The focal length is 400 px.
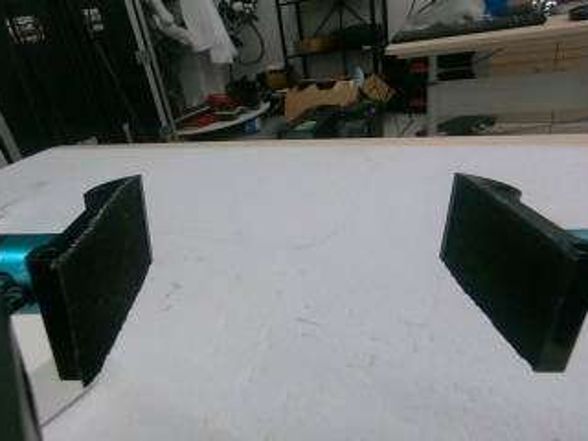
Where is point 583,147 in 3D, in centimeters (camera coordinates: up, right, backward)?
(6.1, 24.1, -35.1)

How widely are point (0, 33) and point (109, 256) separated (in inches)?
76.91

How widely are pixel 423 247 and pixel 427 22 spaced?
144.3cm

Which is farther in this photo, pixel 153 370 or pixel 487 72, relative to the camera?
pixel 487 72

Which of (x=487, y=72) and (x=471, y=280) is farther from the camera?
(x=487, y=72)

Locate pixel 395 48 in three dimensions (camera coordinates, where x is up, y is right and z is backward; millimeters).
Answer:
(547, 322, -1295)

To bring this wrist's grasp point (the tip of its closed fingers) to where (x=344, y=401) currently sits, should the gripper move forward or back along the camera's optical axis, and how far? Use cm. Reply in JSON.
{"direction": "forward", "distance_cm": 5.7}

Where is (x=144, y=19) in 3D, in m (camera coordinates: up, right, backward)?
(1.188, -0.885, -2.284)

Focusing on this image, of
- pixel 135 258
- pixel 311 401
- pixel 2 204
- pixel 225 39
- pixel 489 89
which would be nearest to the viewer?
pixel 135 258

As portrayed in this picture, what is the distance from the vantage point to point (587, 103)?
1585 mm

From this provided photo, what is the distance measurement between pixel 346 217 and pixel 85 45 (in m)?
1.981

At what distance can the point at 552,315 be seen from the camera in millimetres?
78

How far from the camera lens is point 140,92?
7.545ft

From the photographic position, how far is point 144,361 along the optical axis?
20.3 centimetres

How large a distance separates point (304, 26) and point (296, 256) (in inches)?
130.69

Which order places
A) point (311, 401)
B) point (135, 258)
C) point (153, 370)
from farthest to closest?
1. point (153, 370)
2. point (311, 401)
3. point (135, 258)

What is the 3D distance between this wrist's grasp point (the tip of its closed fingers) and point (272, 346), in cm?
10.6

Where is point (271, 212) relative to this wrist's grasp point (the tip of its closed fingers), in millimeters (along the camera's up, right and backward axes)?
(13, -20, -218)

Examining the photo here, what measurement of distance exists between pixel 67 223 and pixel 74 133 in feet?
5.558

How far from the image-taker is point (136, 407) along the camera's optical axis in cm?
17.9

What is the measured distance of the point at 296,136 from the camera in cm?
166.2

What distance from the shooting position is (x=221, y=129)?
2856 mm

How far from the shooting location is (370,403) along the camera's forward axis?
6.59 inches

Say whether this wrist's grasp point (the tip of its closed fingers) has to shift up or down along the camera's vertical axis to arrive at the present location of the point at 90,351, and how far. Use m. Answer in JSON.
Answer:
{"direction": "down", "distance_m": 0.019}

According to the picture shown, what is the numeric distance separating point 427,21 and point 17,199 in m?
1.457

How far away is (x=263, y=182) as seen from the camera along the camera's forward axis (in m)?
0.388

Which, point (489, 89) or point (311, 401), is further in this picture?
point (489, 89)
